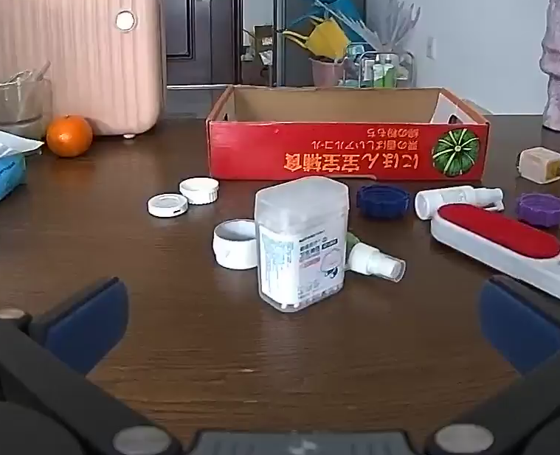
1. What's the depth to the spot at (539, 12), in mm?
The spot at (539, 12) sits about 1240 millimetres away.
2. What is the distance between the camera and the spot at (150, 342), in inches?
It's about 14.0 inches away.
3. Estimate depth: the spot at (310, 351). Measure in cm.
It's about 35.1 centimetres away.
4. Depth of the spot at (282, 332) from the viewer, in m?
It's about 0.370 metres away.
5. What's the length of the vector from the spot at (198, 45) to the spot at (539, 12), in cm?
About 399.8 centimetres apart.
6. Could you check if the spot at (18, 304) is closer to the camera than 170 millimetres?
No.
